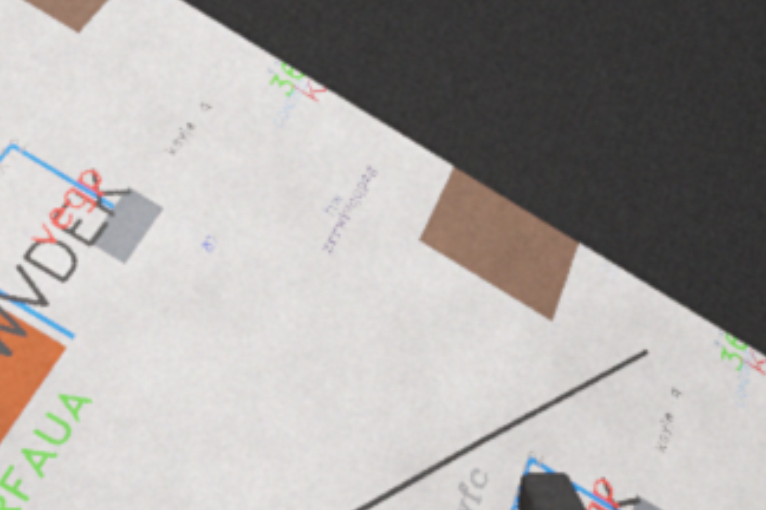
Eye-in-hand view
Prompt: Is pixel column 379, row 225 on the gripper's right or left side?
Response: right

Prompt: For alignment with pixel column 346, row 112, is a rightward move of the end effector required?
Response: yes

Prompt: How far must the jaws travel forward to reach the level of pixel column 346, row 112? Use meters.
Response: 0.388 m

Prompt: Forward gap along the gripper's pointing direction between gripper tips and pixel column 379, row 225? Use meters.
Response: 0.339 m

